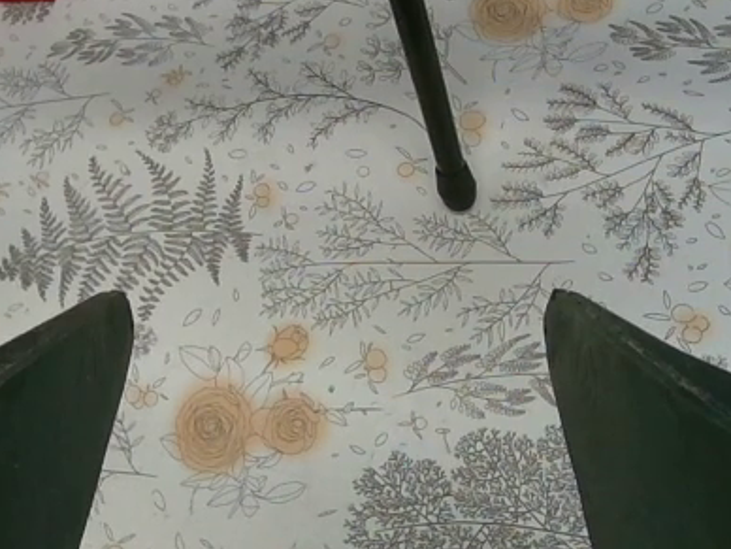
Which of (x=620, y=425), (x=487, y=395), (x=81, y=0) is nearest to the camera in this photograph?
(x=620, y=425)

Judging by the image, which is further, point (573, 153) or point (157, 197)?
point (157, 197)

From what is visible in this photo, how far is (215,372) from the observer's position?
0.379m

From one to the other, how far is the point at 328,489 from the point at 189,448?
2.92 inches

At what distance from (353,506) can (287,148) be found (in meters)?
0.185

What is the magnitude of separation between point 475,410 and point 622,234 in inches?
4.21

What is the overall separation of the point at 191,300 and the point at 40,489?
0.288m

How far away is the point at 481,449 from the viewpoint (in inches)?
13.54

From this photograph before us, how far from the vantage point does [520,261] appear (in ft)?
1.174

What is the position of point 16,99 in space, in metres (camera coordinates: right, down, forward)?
(-0.217, -0.108, 0.444)

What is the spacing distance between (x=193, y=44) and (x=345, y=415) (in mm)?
232

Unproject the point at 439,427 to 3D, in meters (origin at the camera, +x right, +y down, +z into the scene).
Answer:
(0.034, 0.070, 0.350)

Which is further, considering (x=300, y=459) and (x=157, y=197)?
(x=157, y=197)

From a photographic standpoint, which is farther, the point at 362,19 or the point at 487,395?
the point at 362,19

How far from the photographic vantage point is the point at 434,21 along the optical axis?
0.395 meters

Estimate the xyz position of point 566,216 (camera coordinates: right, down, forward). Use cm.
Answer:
(9.6, -2.8, 35.8)

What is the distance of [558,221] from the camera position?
0.358 meters

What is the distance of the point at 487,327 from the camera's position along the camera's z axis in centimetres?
35.5

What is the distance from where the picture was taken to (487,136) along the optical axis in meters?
0.375

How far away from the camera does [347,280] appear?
1.228 ft

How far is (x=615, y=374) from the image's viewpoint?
11.3cm

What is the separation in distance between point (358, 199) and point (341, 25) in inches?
4.09

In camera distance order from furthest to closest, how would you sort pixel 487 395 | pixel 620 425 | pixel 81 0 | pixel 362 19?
pixel 81 0, pixel 362 19, pixel 487 395, pixel 620 425
